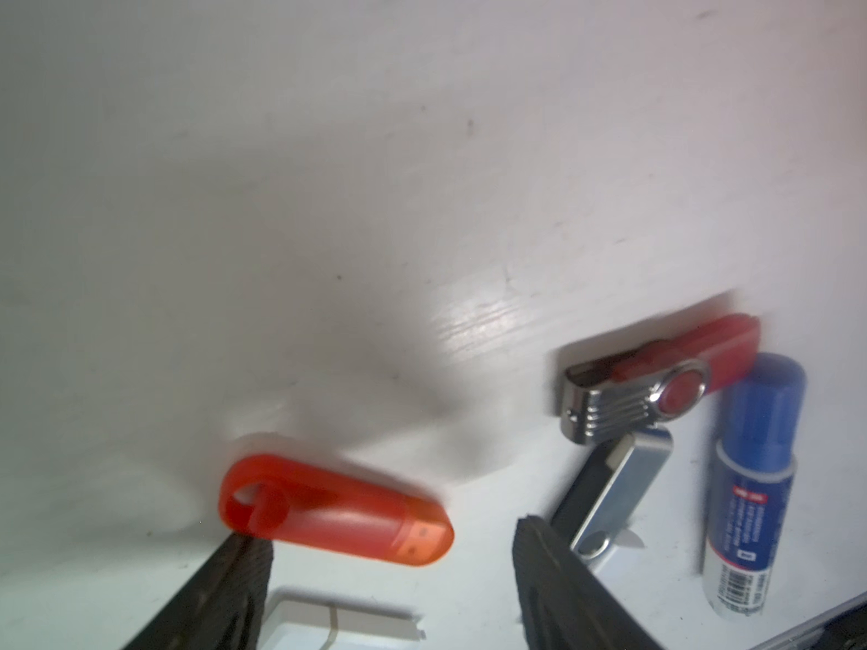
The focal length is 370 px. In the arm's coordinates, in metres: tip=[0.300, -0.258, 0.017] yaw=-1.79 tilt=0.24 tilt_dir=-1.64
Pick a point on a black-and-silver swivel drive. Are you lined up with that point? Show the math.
Black-and-silver swivel drive: pixel (610, 498)
Spot straight below the gripper: (398, 532)
Gap right in the image: about 0.064 m
Gap up in the image: about -0.003 m
Image right, in the arm's axes = (cos(yaw), sin(yaw)) = (cos(-1.79), sin(-1.79)) = (-0.217, -0.976)
Image up, in the arm's axes = (-sin(yaw), cos(yaw)) = (0.976, -0.217)
Move = gap right * image right + gap up * image up = 0.064 * (-0.217, -0.976) + (-0.003) * (0.976, -0.217) = (-0.017, -0.062) m
Target = tip + move = (0.300, -0.258) + (-0.017, -0.062) = (0.283, -0.320) m
Distance to move = sqrt((-0.017)^2 + (-0.062)^2) = 0.064 m
Lined up (within 0.02 m)? 0.064 >= 0.02, so no
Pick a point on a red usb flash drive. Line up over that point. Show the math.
Red usb flash drive: pixel (330, 509)
Spot straight below the gripper: (398, 532)
Gap right in the image: about -0.016 m
Gap up in the image: about 0.012 m
Image right, in the arm's axes = (cos(yaw), sin(yaw)) = (cos(-1.79), sin(-1.79)) = (-0.217, -0.976)
Image up, in the arm's axes = (-sin(yaw), cos(yaw)) = (0.976, -0.217)
Move = gap right * image right + gap up * image up = -0.016 * (-0.217, -0.976) + 0.012 * (0.976, -0.217) = (0.015, 0.013) m
Target = tip + move = (0.300, -0.258) + (0.015, 0.013) = (0.315, -0.245) m
Distance to move = sqrt(0.015^2 + 0.013^2) = 0.01985 m
Lined up before moving (within 0.02 m)? 0.01985 < 0.02, so yes
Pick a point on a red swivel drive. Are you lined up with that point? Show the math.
Red swivel drive: pixel (662, 382)
Spot straight below the gripper: (398, 532)
Gap right in the image: about 0.067 m
Gap up in the image: about 0.034 m
Image right, in the arm's axes = (cos(yaw), sin(yaw)) = (cos(-1.79), sin(-1.79)) = (-0.217, -0.976)
Image up, in the arm's axes = (-sin(yaw), cos(yaw)) = (0.976, -0.217)
Move = gap right * image right + gap up * image up = 0.067 * (-0.217, -0.976) + 0.034 * (0.976, -0.217) = (0.019, -0.073) m
Target = tip + move = (0.300, -0.258) + (0.019, -0.073) = (0.319, -0.331) m
Distance to move = sqrt(0.019^2 + (-0.073)^2) = 0.075 m
Lined up (within 0.02 m)? 0.075 >= 0.02, so no
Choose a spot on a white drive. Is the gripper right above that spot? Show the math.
White drive: pixel (341, 633)
Spot straight below the gripper: (398, 532)
Gap right in the image: about -0.017 m
Gap up in the image: about -0.042 m
Image right, in the arm's axes = (cos(yaw), sin(yaw)) = (cos(-1.79), sin(-1.79)) = (-0.217, -0.976)
Image up, in the arm's axes = (-sin(yaw), cos(yaw)) = (0.976, -0.217)
Move = gap right * image right + gap up * image up = -0.017 * (-0.217, -0.976) + (-0.042) * (0.976, -0.217) = (-0.037, 0.026) m
Target = tip + move = (0.300, -0.258) + (-0.037, 0.026) = (0.263, -0.232) m
Distance to move = sqrt((-0.037)^2 + 0.026^2) = 0.045 m
Lined up (within 0.02 m)? 0.045 >= 0.02, so no
